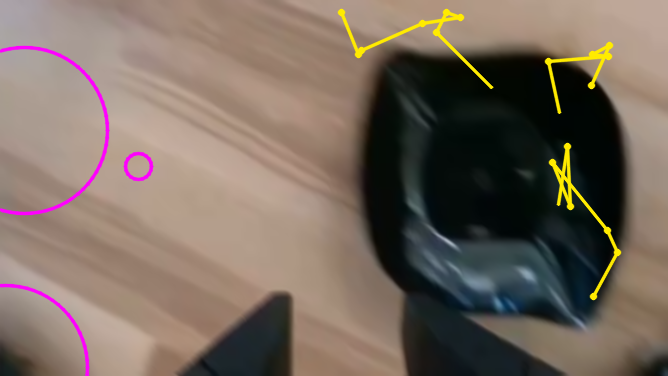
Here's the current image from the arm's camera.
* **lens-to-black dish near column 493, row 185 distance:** 17.9 centimetres.
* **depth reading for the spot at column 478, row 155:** 18.0 centimetres.
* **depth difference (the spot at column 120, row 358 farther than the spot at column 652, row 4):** 6.7 centimetres.
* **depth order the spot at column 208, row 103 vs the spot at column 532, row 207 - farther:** The spot at column 208, row 103.
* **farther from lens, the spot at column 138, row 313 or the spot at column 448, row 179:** The spot at column 138, row 313.
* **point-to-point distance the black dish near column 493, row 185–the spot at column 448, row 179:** 1.5 centimetres.
